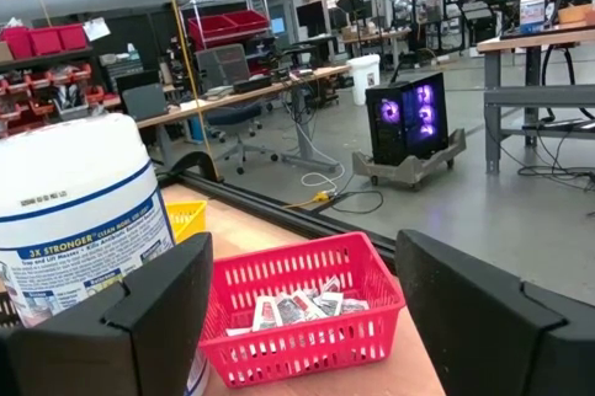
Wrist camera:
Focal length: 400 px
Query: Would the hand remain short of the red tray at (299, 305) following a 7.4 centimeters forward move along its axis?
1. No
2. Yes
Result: 2
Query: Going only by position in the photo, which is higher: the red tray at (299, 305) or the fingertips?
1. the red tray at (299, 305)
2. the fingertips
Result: 2
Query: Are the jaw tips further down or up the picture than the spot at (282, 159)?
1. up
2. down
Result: 2
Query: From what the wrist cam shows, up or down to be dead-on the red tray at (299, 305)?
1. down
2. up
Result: 1
